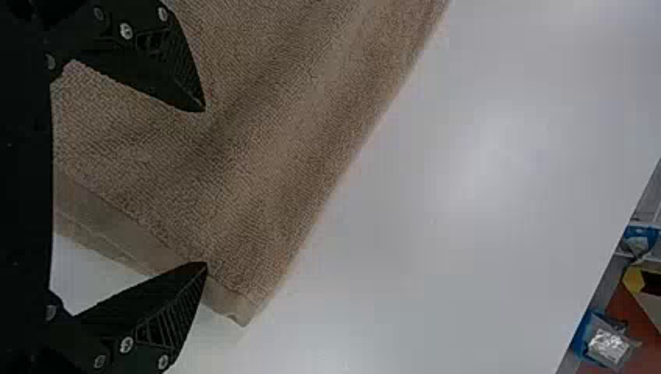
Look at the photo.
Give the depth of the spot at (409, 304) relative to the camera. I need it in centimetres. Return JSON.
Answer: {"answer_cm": 26.2}
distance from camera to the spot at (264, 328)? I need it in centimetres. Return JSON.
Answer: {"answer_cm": 21.6}
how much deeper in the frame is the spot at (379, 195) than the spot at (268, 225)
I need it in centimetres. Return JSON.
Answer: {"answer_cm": 4.1}
